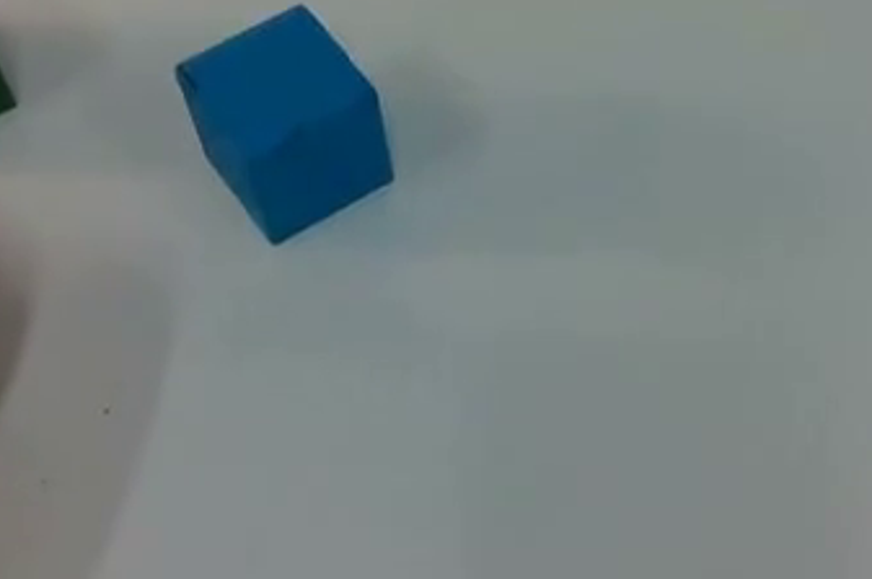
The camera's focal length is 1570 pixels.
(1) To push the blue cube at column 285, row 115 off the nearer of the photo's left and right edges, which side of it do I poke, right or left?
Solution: Right.
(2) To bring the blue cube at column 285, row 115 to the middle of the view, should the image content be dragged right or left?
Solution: Right.
